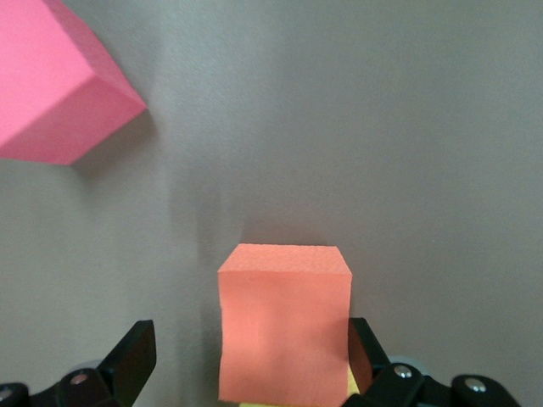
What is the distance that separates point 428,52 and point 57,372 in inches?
11.97

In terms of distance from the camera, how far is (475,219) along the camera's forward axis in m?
0.201

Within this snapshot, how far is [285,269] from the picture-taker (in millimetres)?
144

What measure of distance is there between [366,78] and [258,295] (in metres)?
0.142

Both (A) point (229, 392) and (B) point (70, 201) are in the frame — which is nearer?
(A) point (229, 392)

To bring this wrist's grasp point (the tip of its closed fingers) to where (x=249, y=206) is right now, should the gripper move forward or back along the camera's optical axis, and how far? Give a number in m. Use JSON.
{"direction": "forward", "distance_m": 0.038}

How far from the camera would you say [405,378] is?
0.100m

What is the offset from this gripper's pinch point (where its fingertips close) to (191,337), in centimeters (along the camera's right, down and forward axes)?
(-4.1, 2.4, 4.1)

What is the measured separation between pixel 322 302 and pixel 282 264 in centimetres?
2.5

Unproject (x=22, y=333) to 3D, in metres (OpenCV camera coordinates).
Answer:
(-0.159, 0.082, 0.206)

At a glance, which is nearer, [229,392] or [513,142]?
[229,392]

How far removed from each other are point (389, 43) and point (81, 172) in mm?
203

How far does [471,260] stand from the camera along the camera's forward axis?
0.202 m

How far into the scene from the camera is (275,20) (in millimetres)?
195

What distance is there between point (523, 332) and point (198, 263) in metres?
0.209

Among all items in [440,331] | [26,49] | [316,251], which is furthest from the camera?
[440,331]

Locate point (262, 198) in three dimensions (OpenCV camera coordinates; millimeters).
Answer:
(-7, -4, 202)

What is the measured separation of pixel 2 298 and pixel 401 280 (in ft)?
0.821

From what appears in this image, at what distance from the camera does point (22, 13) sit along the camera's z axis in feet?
0.457

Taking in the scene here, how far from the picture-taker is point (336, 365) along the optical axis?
0.462 ft

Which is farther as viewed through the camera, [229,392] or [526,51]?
[526,51]

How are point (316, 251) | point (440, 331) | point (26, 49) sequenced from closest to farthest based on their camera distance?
point (26, 49) < point (316, 251) < point (440, 331)

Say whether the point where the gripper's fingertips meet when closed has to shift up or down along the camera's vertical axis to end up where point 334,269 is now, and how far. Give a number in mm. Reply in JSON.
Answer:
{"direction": "up", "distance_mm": 31}

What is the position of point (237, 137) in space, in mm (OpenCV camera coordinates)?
(-22, -41, 200)

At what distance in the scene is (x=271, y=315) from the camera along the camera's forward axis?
141 mm

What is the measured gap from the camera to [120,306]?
8.03 inches

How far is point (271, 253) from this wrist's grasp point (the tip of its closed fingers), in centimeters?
3.7
